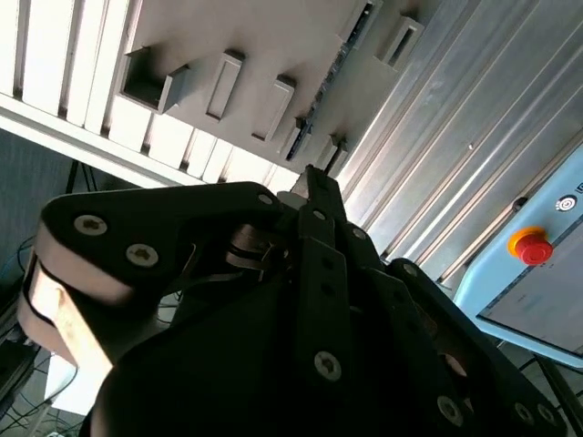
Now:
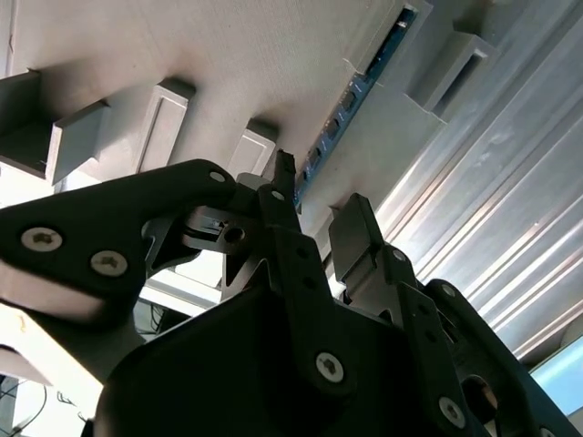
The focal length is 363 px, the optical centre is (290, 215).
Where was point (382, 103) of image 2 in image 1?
[360, 62]
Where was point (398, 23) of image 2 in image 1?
[364, 11]
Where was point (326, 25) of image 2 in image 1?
[324, 14]
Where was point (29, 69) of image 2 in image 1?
[143, 46]
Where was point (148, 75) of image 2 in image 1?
[215, 48]
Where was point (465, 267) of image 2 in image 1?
[424, 180]
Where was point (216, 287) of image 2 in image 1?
hidden
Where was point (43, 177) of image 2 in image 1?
[156, 109]
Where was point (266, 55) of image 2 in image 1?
[288, 33]
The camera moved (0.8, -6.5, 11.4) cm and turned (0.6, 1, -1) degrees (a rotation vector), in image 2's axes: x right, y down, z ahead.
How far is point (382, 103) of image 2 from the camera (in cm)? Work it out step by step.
In image 1: (360, 62)
Lens distortion: small
With the camera's turn undone = (360, 62) rotated by (-0.6, -1, 1) degrees = (356, 68)
Disparity in y = 68 − 103 = -35 px
Pixels from centre = 68 − 215 = -147 px
Depth = (focal length × move down − pixels from centre × move ahead) / disparity = (363 × (-6.5) − (-147) × 11.4) / (-35) = (-2359.5 − (-1675.8)) / (-35) = -683.7 / (-35) = 19.5 cm
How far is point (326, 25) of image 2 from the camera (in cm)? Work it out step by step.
In image 1: (324, 14)
Lens distortion: small
With the camera's turn undone = (324, 14) rotated by (-0.6, -1, 1) degrees = (321, 20)
Disparity in x = 321 − 326 = -5 px, too small to triangulate
Depth ≈ 16.6 cm
